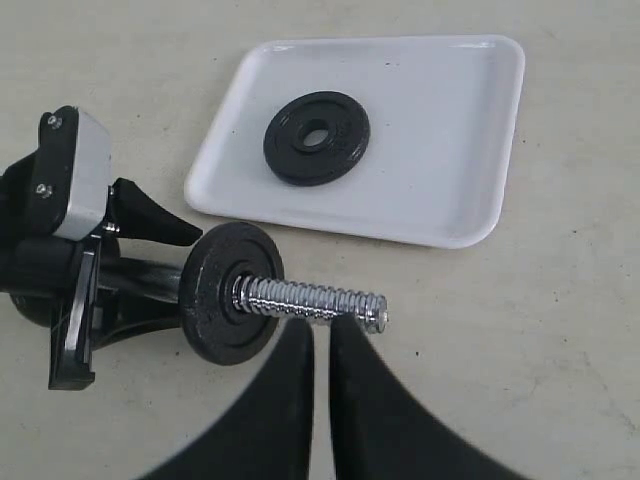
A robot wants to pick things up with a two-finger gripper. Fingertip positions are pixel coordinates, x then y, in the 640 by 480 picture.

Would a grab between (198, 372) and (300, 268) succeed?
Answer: Yes

